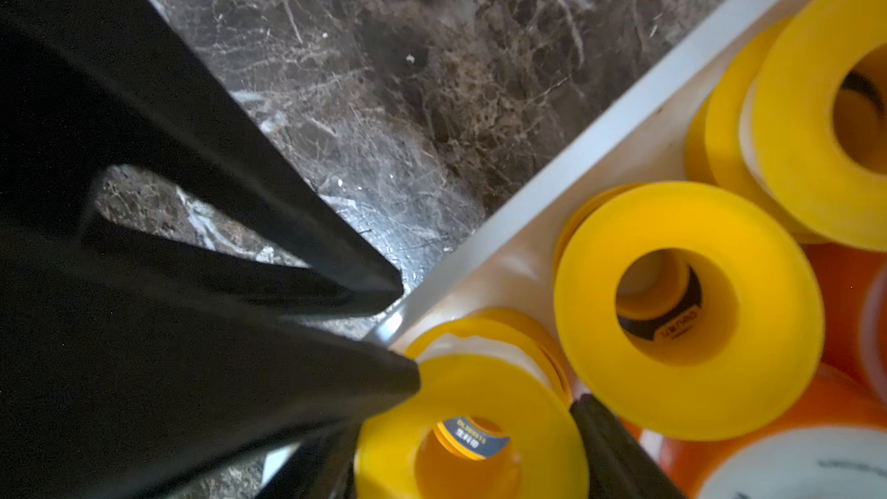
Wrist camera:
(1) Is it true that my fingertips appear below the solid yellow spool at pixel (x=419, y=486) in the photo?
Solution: no
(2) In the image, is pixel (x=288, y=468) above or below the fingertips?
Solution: below
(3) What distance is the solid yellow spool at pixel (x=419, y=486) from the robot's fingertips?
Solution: about 2.0 cm
